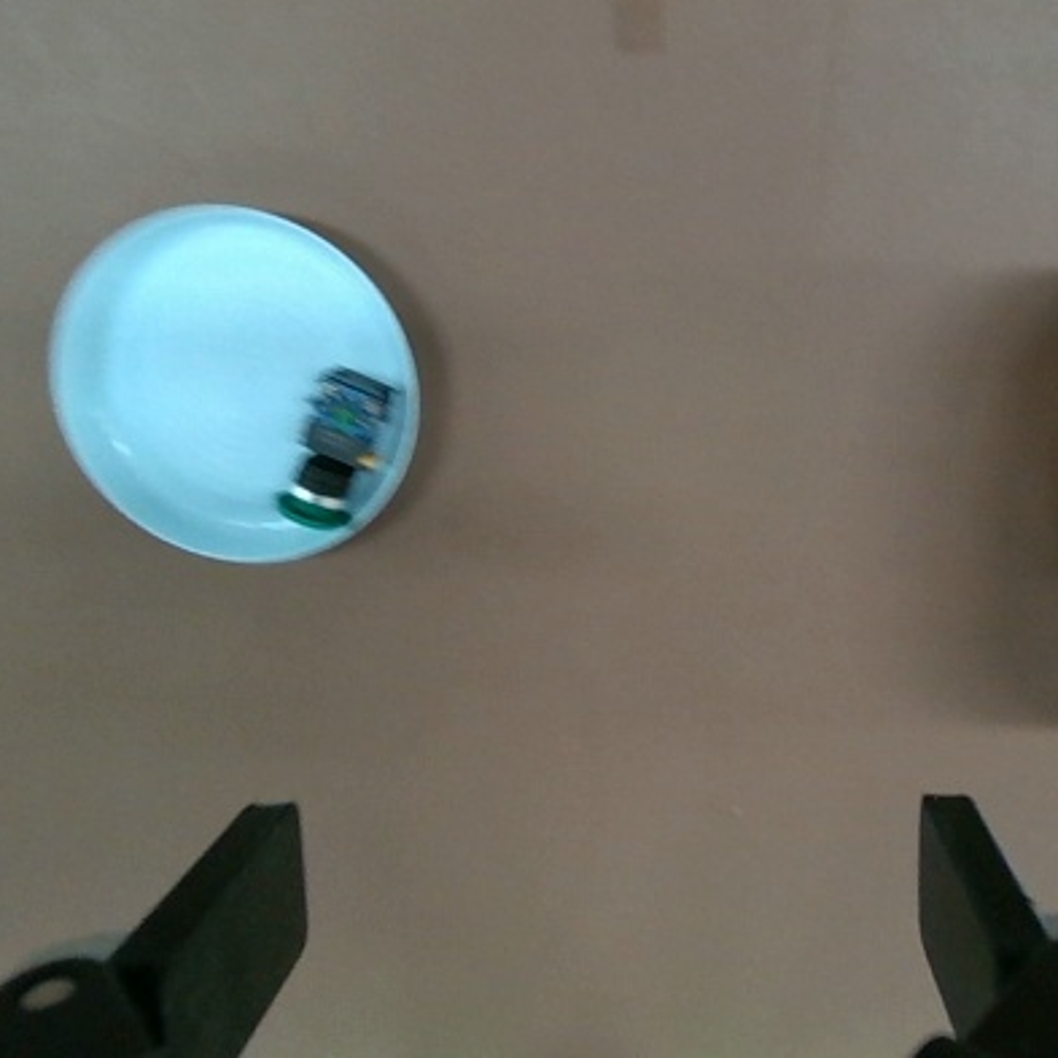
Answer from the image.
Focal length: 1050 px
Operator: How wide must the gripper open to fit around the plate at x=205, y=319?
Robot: 19.3 centimeters
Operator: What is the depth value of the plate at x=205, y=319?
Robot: 54.4 centimeters
